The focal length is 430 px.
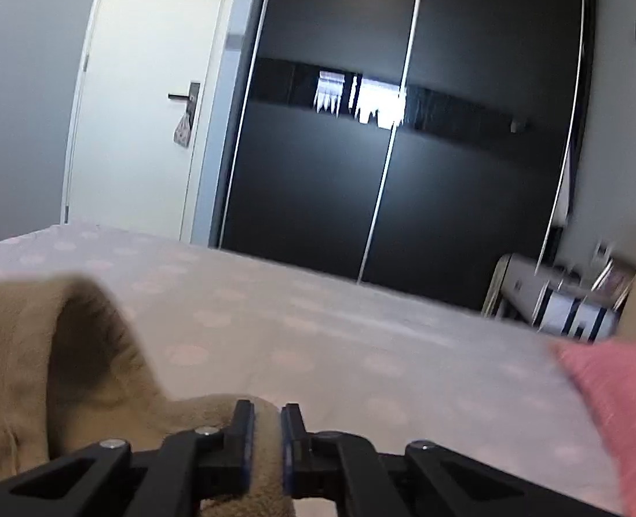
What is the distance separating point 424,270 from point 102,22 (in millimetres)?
2269

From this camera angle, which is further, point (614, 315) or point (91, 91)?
point (91, 91)

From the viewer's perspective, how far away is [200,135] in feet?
6.95

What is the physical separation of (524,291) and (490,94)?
1039 mm

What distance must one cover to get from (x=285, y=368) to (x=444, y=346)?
0.43 m

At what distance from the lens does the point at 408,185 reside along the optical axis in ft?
6.95

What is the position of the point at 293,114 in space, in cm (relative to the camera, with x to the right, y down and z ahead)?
(-11.3, -73.4, 212.6)

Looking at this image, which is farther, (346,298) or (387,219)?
(387,219)

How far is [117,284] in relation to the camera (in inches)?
33.51

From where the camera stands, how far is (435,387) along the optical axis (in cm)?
74.4

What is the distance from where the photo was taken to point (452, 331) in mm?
1052

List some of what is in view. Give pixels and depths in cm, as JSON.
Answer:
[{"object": "dark sliding wardrobe", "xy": [393, 150], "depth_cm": 209.6}, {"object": "cluttered side table", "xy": [560, 301], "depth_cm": 136.5}, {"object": "bed", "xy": [335, 324], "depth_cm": 92.2}, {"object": "white door", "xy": [149, 92], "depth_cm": 209.5}]

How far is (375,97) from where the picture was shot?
6.749 feet

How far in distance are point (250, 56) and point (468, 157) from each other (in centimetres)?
121.1

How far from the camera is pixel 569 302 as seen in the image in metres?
1.36

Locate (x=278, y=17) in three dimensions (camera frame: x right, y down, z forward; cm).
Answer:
(-16.9, -125.5, 200.1)

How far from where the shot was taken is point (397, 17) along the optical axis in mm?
1937

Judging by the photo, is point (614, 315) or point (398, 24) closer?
point (614, 315)
